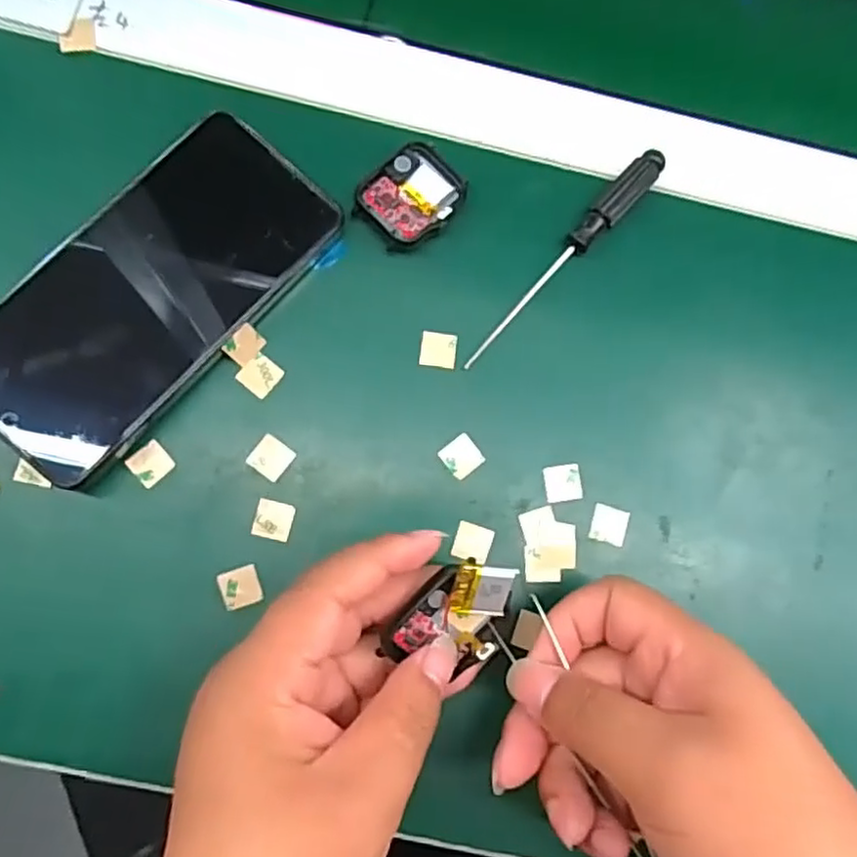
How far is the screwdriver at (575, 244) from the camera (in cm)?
30.8
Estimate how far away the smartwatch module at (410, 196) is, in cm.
30.7
